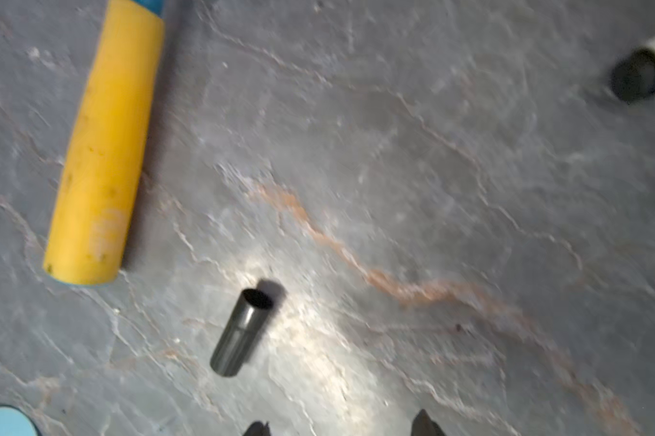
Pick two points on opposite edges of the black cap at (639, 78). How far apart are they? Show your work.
Real span ≈ 1.2 cm
Opposite edges: (625, 59), (651, 96)
Span in the image = sqrt((651 - 625)^2 + (96 - 59)^2) = 45 px
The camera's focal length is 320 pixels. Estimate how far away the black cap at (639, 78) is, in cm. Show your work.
Distance = focal length * real span / span in the image = 320 * 1.2 / 45 = 8.5 cm
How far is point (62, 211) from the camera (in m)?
0.123
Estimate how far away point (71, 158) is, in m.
0.119
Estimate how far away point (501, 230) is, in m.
0.113
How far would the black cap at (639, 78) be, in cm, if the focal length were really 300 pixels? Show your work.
Distance = focal length * real span / span in the image = 300 * 1.2 / 45 = 8.0 cm
